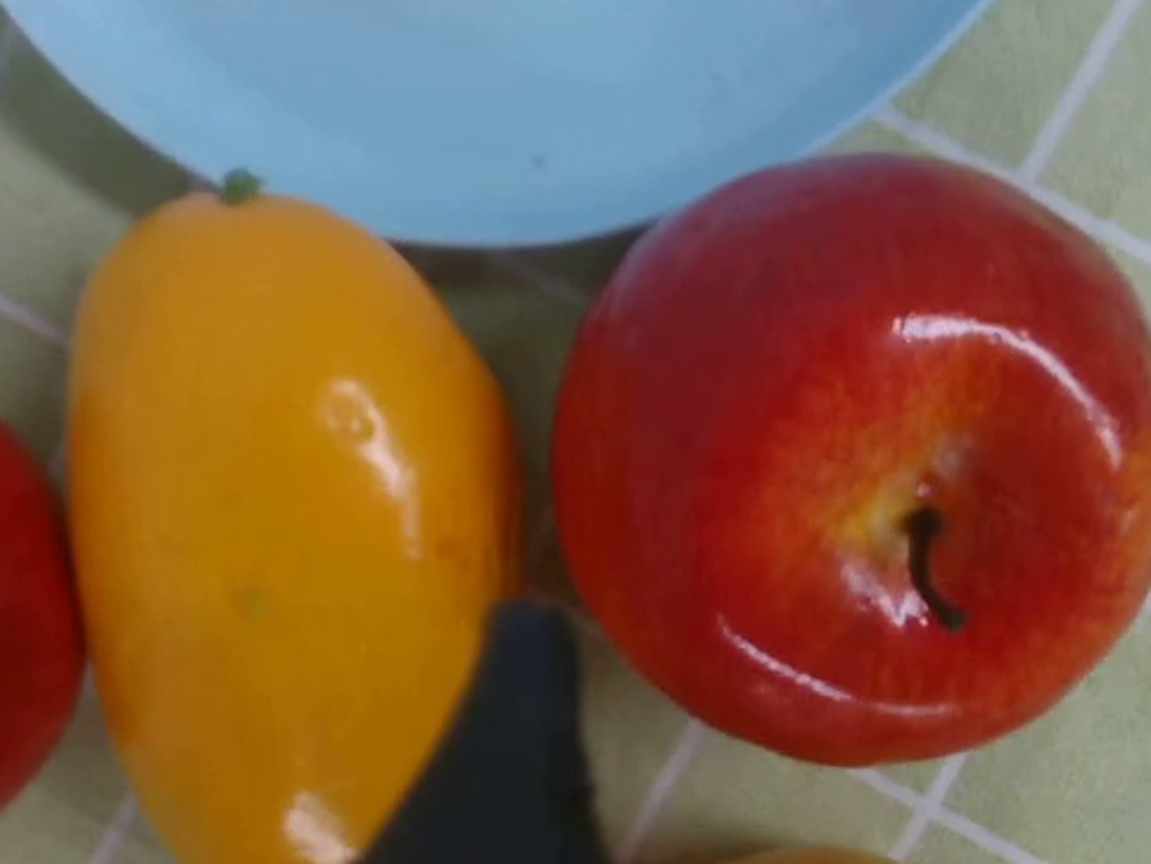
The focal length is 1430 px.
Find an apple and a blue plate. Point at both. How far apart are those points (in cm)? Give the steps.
Apple: at (865, 421), depth ~ 17.5 cm
Blue plate: at (466, 34), depth ~ 23.3 cm
Difference across the image ~ 7.8 cm
Depth difference = 23.3 - 17.5 = 5.8 cm
Total distance = sqrt(difference across the image**2 + depth difference**2) = sqrt(7.8**2 + 5.8**2) = 9.7 cm
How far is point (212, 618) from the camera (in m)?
0.20
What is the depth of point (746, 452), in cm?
17.7
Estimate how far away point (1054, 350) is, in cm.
17.4
